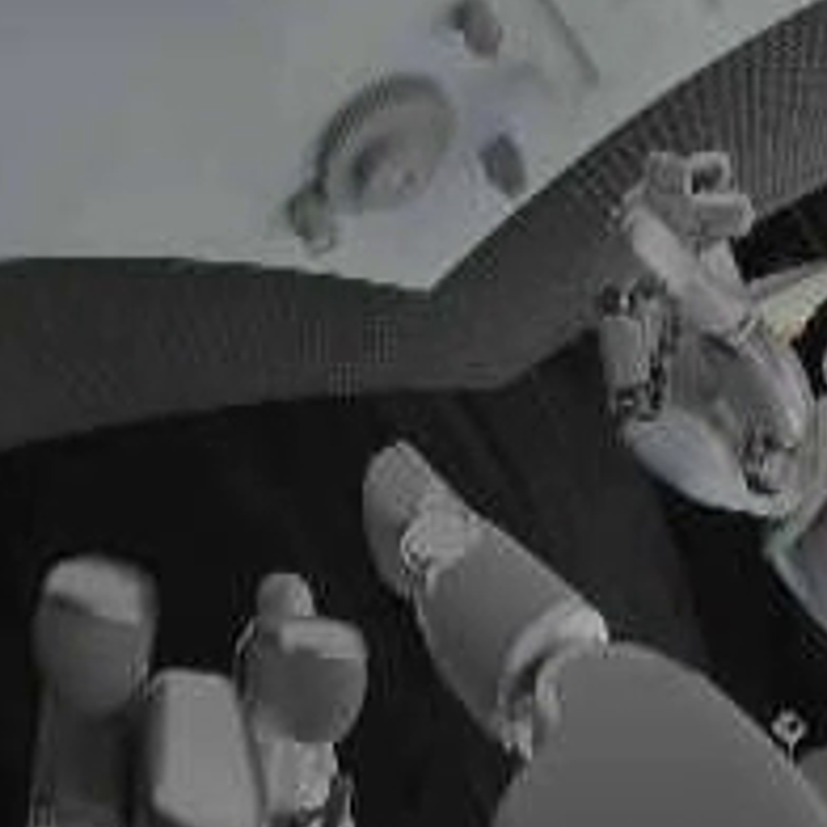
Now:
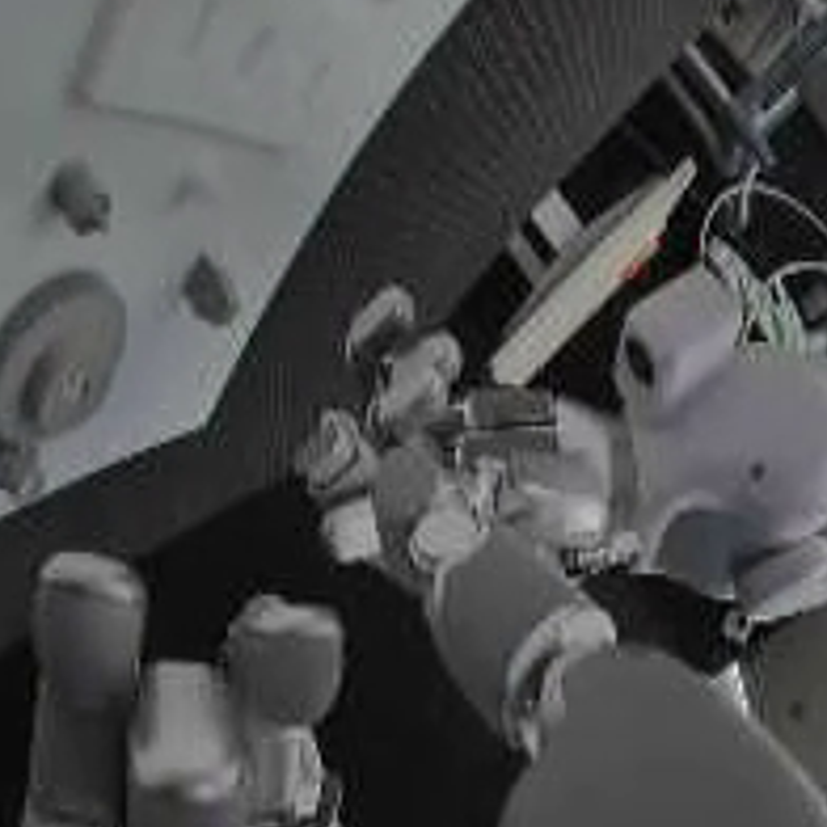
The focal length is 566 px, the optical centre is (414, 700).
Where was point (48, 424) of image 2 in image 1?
[369, 194]
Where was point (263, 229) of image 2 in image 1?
[557, 133]
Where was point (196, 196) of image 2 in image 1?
[534, 77]
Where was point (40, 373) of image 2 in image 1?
[379, 148]
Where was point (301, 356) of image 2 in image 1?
[518, 273]
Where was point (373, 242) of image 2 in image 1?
[606, 201]
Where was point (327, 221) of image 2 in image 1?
[587, 161]
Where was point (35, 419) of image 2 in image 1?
[362, 184]
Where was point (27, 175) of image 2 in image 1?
out of view
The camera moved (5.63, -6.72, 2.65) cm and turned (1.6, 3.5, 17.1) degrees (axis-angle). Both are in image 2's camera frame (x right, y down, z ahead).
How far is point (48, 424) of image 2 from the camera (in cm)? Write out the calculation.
Match in image 1: (369, 194)
Lens distortion: too large to triangulate
Depth by eye ≈ 17.0 cm
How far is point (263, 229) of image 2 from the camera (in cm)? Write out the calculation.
Match in image 1: (557, 133)
Lens distortion: too large to triangulate
Depth by eye ≈ 22.7 cm
